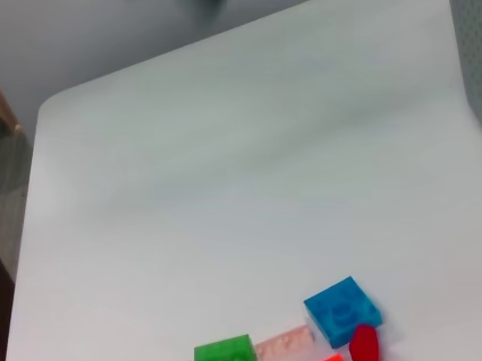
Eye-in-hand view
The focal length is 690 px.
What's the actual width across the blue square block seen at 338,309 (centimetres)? Around 3.2 cm
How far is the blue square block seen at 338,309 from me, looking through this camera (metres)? Around 0.380 m
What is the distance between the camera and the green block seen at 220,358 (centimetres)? Around 37.5 cm
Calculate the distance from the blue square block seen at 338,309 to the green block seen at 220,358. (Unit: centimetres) Around 7.0 cm
